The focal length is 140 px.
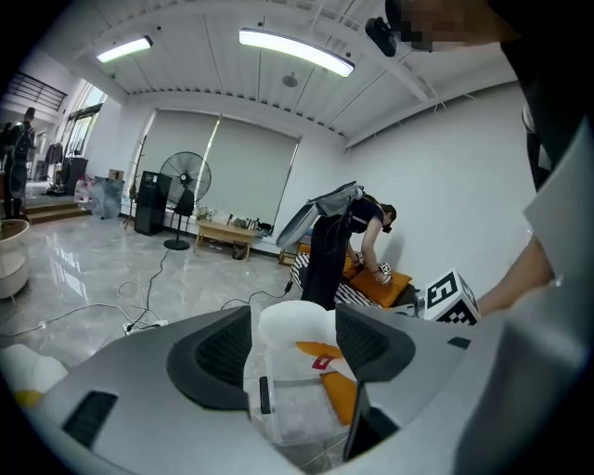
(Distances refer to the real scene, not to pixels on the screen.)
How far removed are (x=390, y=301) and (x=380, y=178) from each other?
1.609m

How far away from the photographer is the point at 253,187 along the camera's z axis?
2618mm

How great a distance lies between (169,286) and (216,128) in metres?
2.952

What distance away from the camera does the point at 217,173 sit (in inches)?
94.83

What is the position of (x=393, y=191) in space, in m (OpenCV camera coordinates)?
(1.243, -0.572, 1.473)

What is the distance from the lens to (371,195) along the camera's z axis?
183.3 centimetres

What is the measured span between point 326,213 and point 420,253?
99.6cm

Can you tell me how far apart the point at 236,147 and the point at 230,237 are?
1.854 m

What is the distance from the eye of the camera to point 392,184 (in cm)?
149.8

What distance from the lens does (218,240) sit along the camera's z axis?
2.556 m

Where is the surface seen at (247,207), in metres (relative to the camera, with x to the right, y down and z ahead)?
(-0.903, -0.599, 2.660)

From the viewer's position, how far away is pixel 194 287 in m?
1.162

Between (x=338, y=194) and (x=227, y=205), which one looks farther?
(x=227, y=205)

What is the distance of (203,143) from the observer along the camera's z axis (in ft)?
7.240

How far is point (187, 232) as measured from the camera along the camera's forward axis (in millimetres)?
2329

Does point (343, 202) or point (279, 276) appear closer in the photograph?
point (343, 202)

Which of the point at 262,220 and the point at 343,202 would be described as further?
the point at 262,220
